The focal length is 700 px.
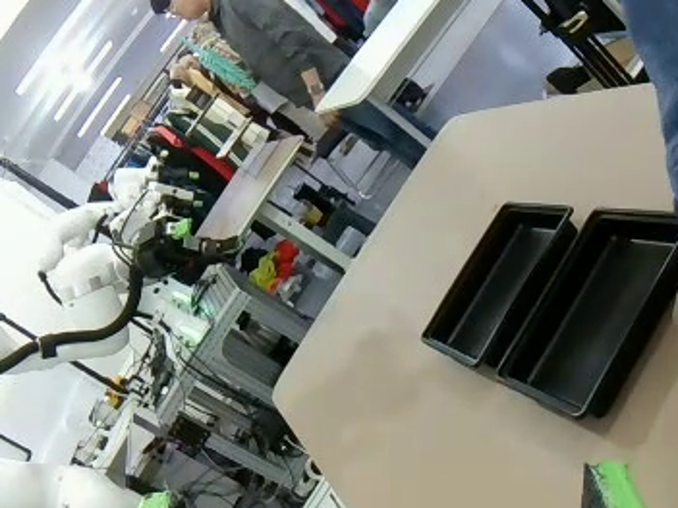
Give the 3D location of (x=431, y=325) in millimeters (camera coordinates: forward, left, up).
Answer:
(784, -104, -80)

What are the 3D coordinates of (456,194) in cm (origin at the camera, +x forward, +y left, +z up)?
(100.7, -17.0, 8.8)

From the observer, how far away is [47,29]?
4316 millimetres

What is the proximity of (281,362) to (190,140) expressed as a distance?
1.466 meters

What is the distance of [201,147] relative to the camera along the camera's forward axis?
4.013 meters

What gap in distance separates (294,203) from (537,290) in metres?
3.044

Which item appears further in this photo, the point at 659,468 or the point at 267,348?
the point at 267,348

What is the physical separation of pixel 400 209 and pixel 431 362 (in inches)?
16.57

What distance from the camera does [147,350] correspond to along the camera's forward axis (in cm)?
299.7

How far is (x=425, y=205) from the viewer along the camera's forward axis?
108.6 cm

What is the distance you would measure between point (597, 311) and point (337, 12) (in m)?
4.990

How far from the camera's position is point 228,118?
3989 mm

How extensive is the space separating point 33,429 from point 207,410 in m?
0.798

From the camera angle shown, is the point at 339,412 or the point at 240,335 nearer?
the point at 339,412

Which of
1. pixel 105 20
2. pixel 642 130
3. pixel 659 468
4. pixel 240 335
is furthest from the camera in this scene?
pixel 105 20

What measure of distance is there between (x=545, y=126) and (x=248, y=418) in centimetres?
253.1

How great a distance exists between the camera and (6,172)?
4.163 m

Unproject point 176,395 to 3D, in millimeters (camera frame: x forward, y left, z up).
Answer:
(2588, 625, -526)

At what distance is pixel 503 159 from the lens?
0.947 meters

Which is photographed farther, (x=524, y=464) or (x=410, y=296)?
(x=410, y=296)

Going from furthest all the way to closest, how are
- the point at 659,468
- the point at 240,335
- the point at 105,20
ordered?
1. the point at 105,20
2. the point at 240,335
3. the point at 659,468

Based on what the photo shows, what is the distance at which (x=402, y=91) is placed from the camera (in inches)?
176.55

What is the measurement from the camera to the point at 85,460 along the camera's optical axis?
99.02 inches
